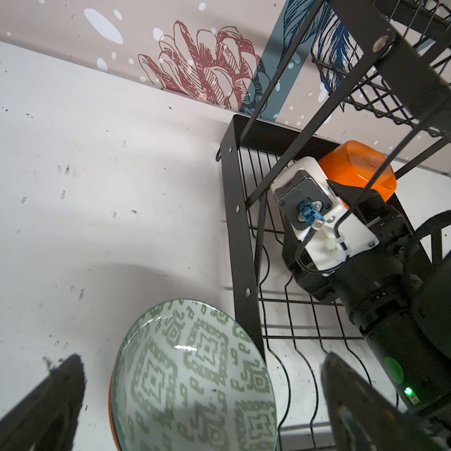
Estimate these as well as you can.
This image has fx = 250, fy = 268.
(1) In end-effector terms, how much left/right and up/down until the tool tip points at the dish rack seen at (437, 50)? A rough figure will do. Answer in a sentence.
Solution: Aligning the claw with the dish rack seen at (437, 50) in the gripper frame takes 12 centimeters right and 10 centimeters up.
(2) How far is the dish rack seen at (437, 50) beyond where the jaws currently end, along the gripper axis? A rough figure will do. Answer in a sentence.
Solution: The along-axis distance from the fingertips to the dish rack seen at (437, 50) works out to 9 centimeters.
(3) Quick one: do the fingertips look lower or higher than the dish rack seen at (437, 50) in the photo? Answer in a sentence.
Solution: In the photo, the fingertips appear lower than the dish rack seen at (437, 50).
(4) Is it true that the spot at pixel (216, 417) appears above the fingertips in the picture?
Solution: No.
